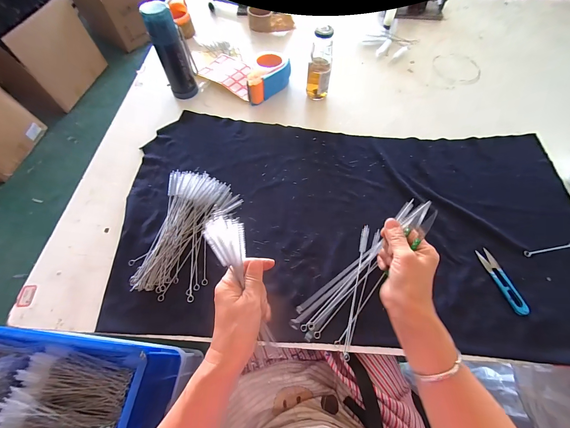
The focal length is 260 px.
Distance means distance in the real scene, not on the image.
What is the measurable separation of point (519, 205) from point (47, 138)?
222.8cm

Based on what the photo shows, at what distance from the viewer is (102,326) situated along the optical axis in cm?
42.8

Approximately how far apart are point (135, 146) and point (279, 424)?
0.64 metres

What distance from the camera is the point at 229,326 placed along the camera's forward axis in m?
0.27

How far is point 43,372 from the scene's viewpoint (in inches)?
23.42

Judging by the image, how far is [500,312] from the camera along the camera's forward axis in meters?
0.45

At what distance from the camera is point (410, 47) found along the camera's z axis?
2.698 feet

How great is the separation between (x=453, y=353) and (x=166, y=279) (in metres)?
0.44

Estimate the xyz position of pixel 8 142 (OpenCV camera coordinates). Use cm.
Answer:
(-149.1, -38.2, 138.6)

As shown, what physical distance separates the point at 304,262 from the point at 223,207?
0.640 ft

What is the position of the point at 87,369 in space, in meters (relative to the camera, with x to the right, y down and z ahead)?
(-0.464, 0.366, 0.605)

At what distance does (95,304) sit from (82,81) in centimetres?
185.8

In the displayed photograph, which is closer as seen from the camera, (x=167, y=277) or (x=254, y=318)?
(x=254, y=318)

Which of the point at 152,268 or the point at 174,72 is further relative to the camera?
the point at 174,72

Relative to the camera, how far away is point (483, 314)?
438mm

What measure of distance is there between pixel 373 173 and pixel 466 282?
277 millimetres

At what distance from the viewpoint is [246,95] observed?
2.308 feet

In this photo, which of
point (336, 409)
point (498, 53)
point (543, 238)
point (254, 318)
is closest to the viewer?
point (254, 318)

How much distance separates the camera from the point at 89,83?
169.9cm

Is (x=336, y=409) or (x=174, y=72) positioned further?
(x=174, y=72)

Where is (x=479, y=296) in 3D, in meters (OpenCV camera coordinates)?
(0.339, 0.144, 0.450)

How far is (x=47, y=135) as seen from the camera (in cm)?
156.8

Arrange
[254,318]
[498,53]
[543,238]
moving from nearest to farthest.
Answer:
1. [254,318]
2. [543,238]
3. [498,53]
